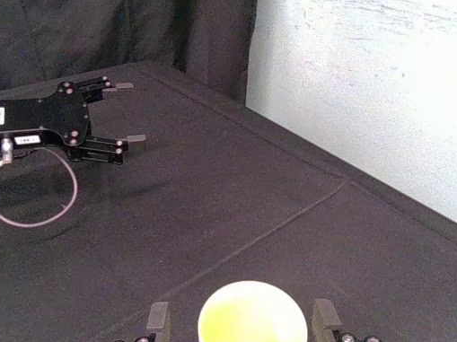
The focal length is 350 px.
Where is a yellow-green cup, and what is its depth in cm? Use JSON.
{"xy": [252, 327], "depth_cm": 23.8}
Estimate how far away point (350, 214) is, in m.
0.421
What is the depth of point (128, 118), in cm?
60.5
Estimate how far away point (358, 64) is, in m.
0.721
